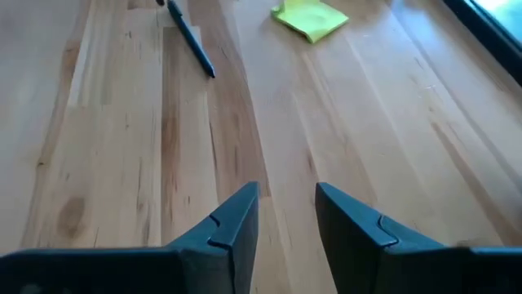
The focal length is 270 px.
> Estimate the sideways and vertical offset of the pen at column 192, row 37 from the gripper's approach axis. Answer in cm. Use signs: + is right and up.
-9.6, 6.8
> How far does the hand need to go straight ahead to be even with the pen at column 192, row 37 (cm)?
23.3
